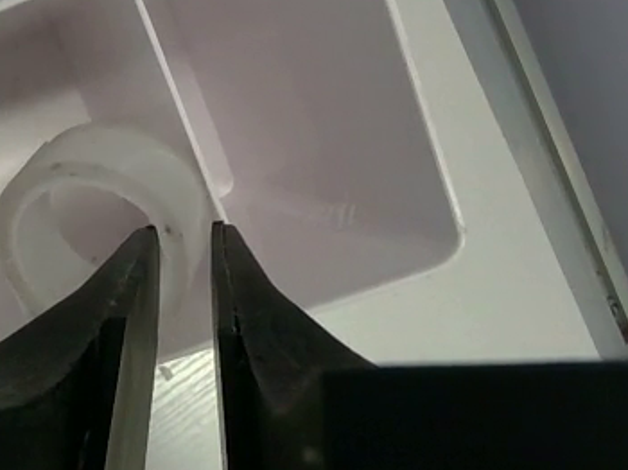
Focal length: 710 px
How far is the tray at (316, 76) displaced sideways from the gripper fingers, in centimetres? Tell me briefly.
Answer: Close to 3.4 centimetres to the right.
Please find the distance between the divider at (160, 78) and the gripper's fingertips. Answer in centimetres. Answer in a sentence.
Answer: The gap is 4.0 centimetres.
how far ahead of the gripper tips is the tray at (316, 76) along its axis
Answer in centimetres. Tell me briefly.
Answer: Roughly 5.7 centimetres.
